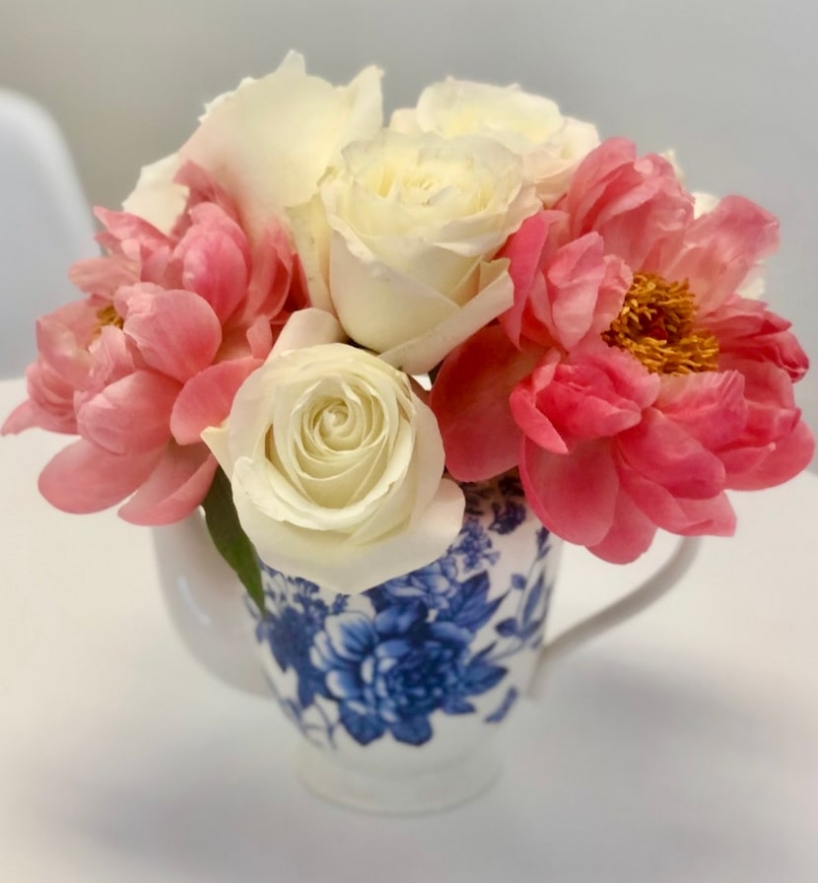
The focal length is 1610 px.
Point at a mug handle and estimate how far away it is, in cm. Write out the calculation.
Position in the image: (615, 611)
Edge pixels: (528, 688), (700, 546)
Span in pixels = sqrt((700 - 528)**2 + (688 - 546)**2) = 223 px
Real span ~ 6.7 cm
Depth = focal length * real span / span in pixels = 1610 * 6.7 / 223 = 48.4 cm
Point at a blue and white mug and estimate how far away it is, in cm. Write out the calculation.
Position in the image: (394, 650)
Edge pixels: (197, 658), (686, 568)
Span in pixels = sqrt((686 - 197)**2 + (658 - 568)**2) = 497 px
Real span ~ 14.3 cm
Depth = focal length * real span / span in pixels = 1610 * 14.3 / 497 = 46.3 cm
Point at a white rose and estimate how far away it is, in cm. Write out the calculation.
Position in the image: (336, 463)
Edge pixels: (275, 347), (397, 574)
Span in pixels = sqrt((397 - 275)**2 + (574 - 347)**2) = 258 px
Real span ~ 6.1 cm
Depth = focal length * real span / span in pixels = 1610 * 6.1 / 258 = 38.1 cm
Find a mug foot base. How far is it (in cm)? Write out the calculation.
Position in the image: (396, 781)
Edge pixels: (300, 778), (493, 783)
Span in pixels = sqrt((493 - 300)**2 + (783 - 778)**2) = 193 px
Real span ~ 5.8 cm
Depth = focal length * real span / span in pixels = 1610 * 5.8 / 193 = 48.4 cm
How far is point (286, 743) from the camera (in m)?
0.513
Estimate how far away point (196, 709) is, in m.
0.524
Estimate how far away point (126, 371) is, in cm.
39.9
